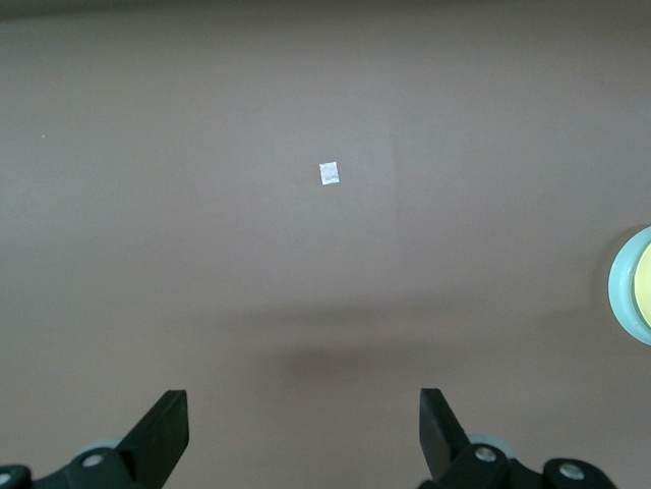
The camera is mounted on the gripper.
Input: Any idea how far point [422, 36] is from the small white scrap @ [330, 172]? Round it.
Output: About 22 cm.
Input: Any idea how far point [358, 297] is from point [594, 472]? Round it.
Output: About 48 cm.
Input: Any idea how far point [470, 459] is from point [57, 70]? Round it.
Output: About 70 cm.
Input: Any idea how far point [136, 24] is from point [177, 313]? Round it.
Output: About 41 cm.
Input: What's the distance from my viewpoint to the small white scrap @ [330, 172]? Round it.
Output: About 56 cm.
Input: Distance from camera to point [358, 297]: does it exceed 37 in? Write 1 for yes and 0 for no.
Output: 0
